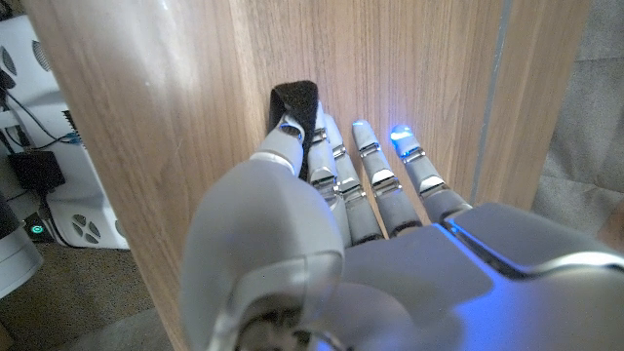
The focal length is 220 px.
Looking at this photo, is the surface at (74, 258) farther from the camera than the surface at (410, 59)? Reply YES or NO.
YES.
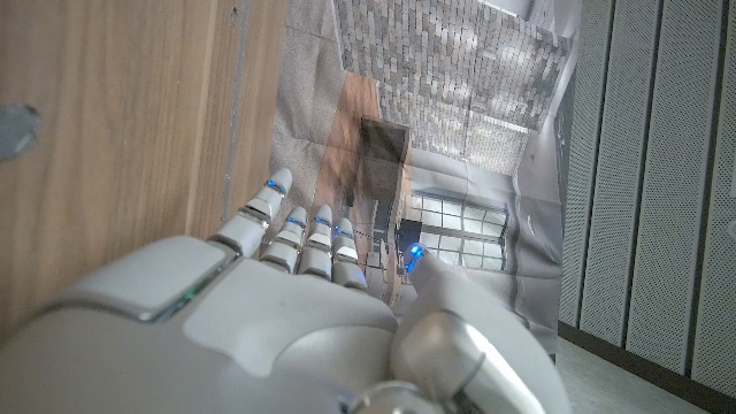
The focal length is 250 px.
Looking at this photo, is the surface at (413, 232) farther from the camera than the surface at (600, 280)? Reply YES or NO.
NO.
